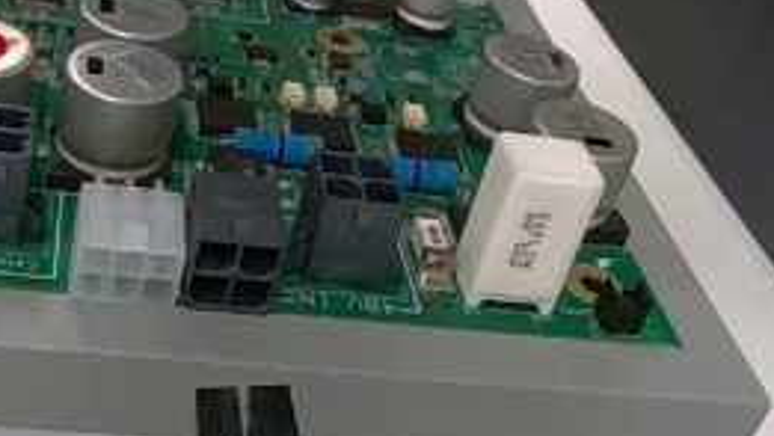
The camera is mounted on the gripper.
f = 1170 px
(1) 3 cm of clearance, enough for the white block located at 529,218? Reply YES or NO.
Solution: YES.
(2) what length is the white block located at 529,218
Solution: 2.5 cm.
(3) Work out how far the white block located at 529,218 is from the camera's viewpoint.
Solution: 16.5 cm.
